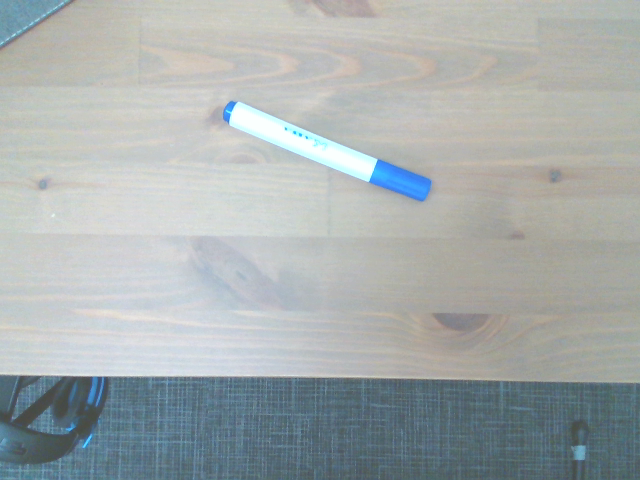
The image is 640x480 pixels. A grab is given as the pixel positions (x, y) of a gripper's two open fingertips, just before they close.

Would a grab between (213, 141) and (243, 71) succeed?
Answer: No

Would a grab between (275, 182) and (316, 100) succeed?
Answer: Yes

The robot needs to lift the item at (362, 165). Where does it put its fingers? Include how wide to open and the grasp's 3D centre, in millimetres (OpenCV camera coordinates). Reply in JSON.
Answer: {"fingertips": [[315, 181], [338, 125]], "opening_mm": 37, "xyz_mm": [3, -49, 367]}

